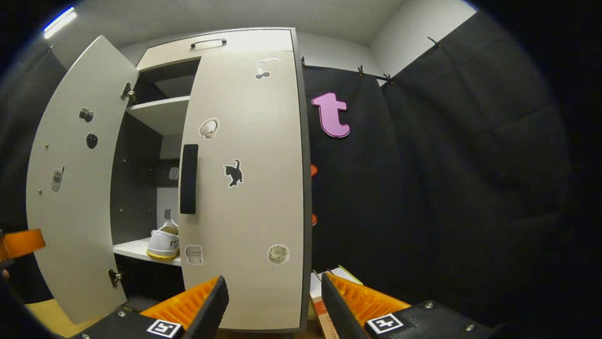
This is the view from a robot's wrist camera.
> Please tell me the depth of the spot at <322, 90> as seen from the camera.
about 0.977 meters
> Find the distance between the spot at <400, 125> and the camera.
about 0.966 meters
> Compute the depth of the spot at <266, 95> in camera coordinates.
about 0.424 meters
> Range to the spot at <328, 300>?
about 0.117 meters
